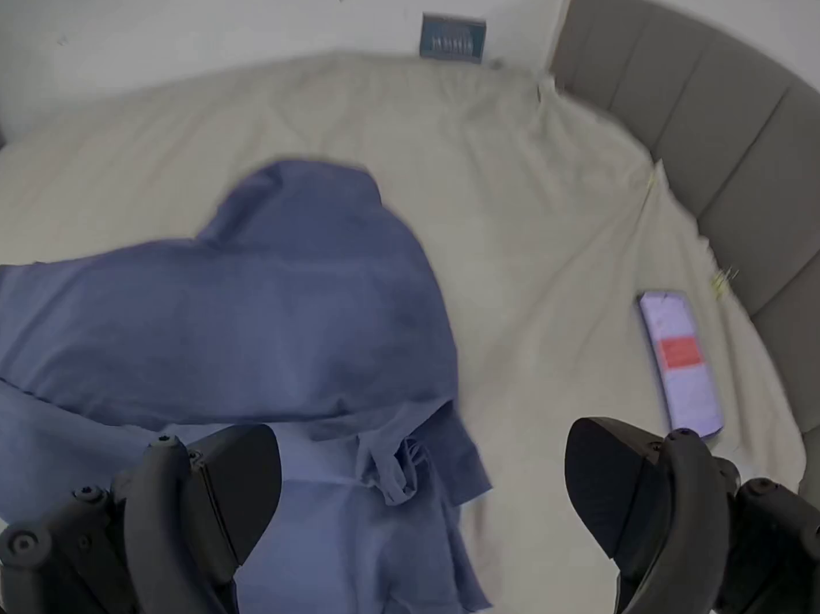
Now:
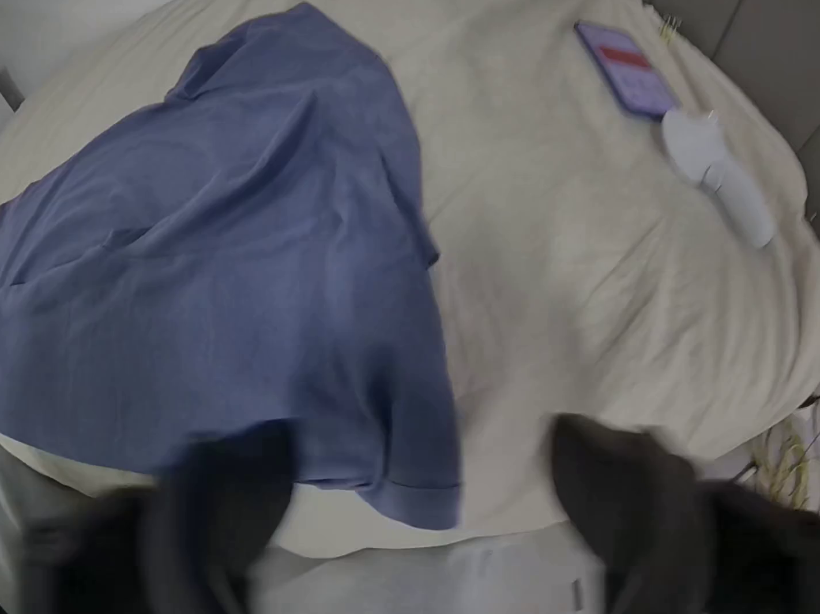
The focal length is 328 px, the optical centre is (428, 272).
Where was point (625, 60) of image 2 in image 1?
[682, 358]
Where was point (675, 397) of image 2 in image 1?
out of view
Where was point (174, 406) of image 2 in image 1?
out of view
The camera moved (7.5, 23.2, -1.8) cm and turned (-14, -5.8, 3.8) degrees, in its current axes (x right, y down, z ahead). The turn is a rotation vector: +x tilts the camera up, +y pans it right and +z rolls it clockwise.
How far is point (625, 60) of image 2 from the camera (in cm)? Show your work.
Match in image 1: (682, 358)
Lens distortion: too large to triangulate
Depth ≈ 26.0 cm
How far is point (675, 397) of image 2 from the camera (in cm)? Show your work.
Match in image 1: out of view, so can't triangulate
Depth ≈ 14.3 cm
